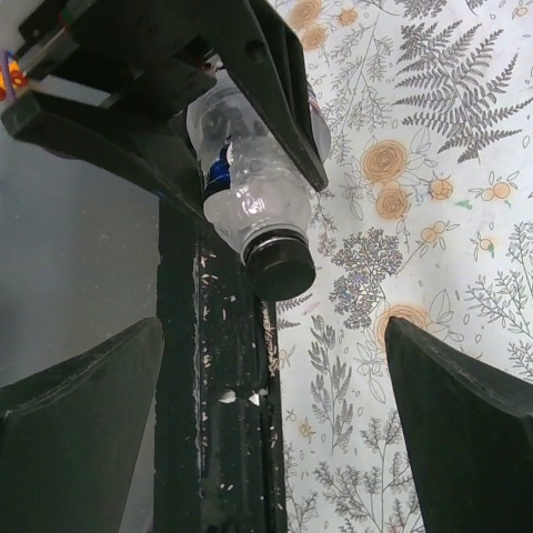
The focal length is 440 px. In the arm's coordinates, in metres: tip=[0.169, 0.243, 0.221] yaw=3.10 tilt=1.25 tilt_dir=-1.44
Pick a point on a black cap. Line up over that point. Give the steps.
Black cap: at (279, 258)
Spot straight below the gripper: (406, 377)
Offset right in the image ≈ -0.010 m
Offset up in the image ≈ 0.035 m
Image right, in the arm's axes = (cos(yaw), sin(yaw)) = (cos(3.10), sin(3.10)) = (-0.999, 0.042)
Image up, in the arm's axes = (-sin(yaw), cos(yaw)) = (-0.042, -0.999)
Move = offset right * image right + offset up * image up = -0.010 * (-0.999, 0.042) + 0.035 * (-0.042, -0.999) = (0.009, -0.035) m
Goal = tip + move = (0.169, 0.243) + (0.009, -0.035) = (0.178, 0.208) m
Length of the move = sqrt(0.009^2 + (-0.035)^2) = 0.036 m
Already lined up (within 0.02 m)? 0.036 >= 0.02, so no
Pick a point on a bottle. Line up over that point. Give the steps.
Bottle: at (257, 193)
Spot straight below the gripper: (406, 377)
Offset right in the image ≈ -0.022 m
Offset up in the image ≈ 0.068 m
Image right, in the arm's axes = (cos(yaw), sin(yaw)) = (cos(3.10), sin(3.10)) = (-0.999, 0.042)
Image up, in the arm's axes = (-sin(yaw), cos(yaw)) = (-0.042, -0.999)
Move = offset right * image right + offset up * image up = -0.022 * (-0.999, 0.042) + 0.068 * (-0.042, -0.999) = (0.019, -0.069) m
Goal = tip + move = (0.169, 0.243) + (0.019, -0.069) = (0.188, 0.174) m
Length of the move = sqrt(0.019^2 + (-0.069)^2) = 0.072 m
Already lined up (within 0.02 m)? 0.072 >= 0.02, so no
